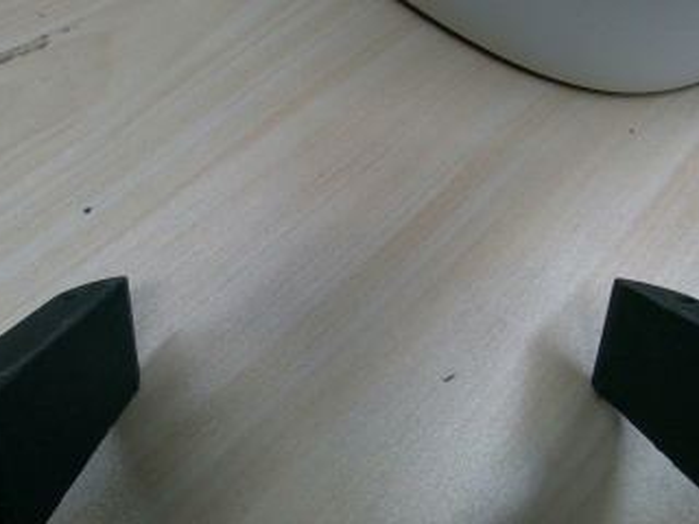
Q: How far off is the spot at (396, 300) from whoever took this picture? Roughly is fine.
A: It's about 106 millimeters away.
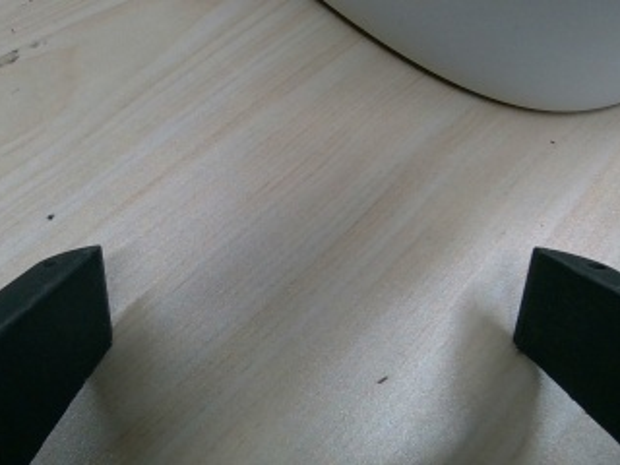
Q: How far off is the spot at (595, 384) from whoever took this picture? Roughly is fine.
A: It's about 73 millimeters away.
